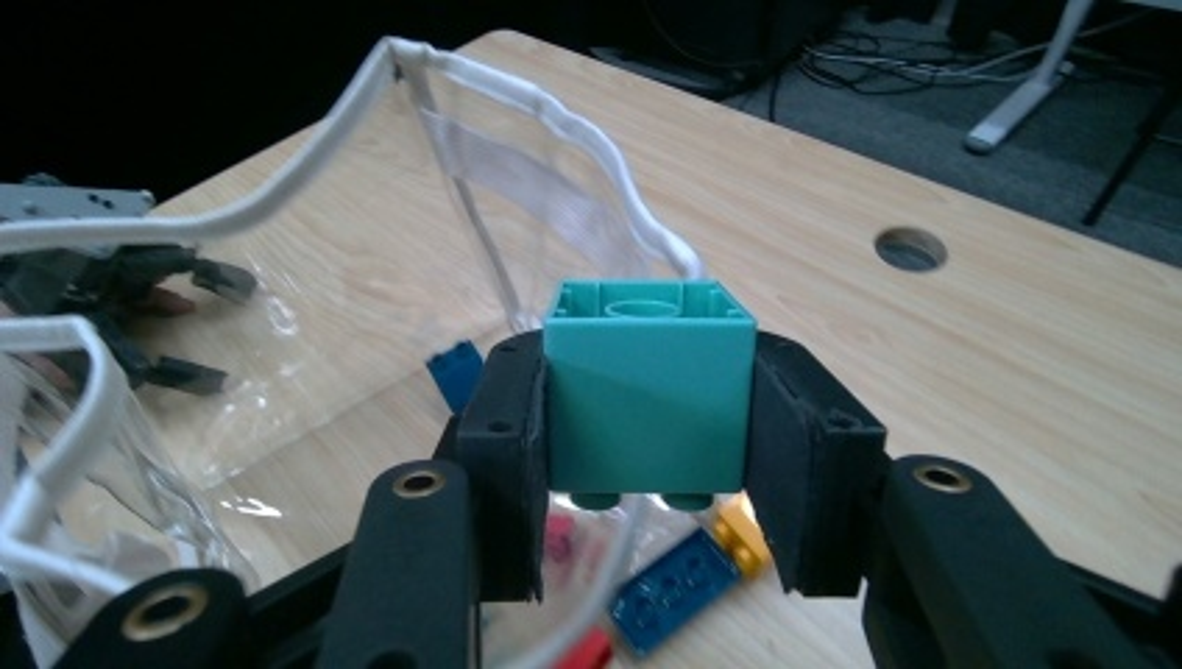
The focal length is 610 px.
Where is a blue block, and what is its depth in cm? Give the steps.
Position in the image: (692, 575)
Edge pixels: (621, 631), (721, 550)
Apparent size = sqrt((721 - 621)^2 + (631 - 550)^2) = 129 px
Actual size: about 6.2 cm
Distance = focal length * actual size / apparent size = 610 * 6.2 / 129 = 29.3 cm
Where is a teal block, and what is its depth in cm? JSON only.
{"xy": [645, 341], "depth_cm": 8.8}
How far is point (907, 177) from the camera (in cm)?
49.0
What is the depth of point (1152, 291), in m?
0.394
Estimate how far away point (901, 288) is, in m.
0.414
